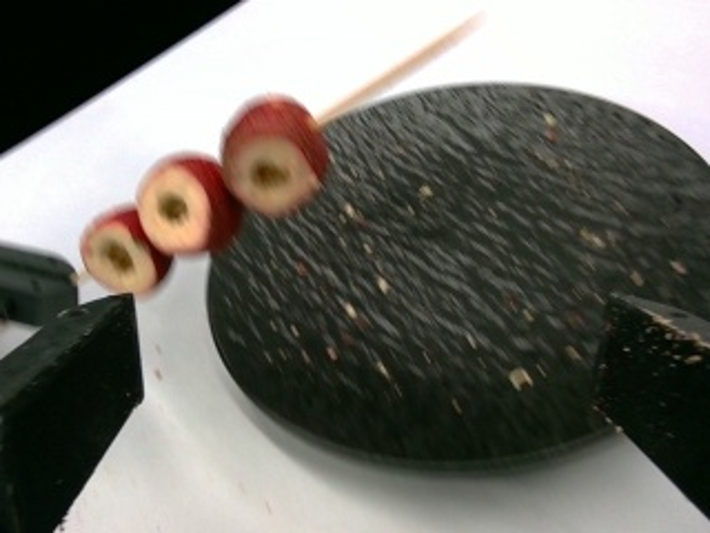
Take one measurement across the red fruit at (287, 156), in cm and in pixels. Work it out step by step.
Actual size ~ 2.9 cm
Edge pixels: (222, 156), (327, 156)
Size in pixels = 327 - 222 = 105 px
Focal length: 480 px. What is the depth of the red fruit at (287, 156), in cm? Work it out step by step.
Distance from the camera = focal length * actual size / size in pixels = 480 * 2.9 / 105 = 13.3 cm
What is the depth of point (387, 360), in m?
0.182
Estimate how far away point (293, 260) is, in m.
0.229
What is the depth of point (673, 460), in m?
0.074
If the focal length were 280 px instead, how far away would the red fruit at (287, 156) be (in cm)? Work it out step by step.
Distance from the camera = focal length * actual size / size in pixels = 280 * 2.9 / 105 = 7.7 cm
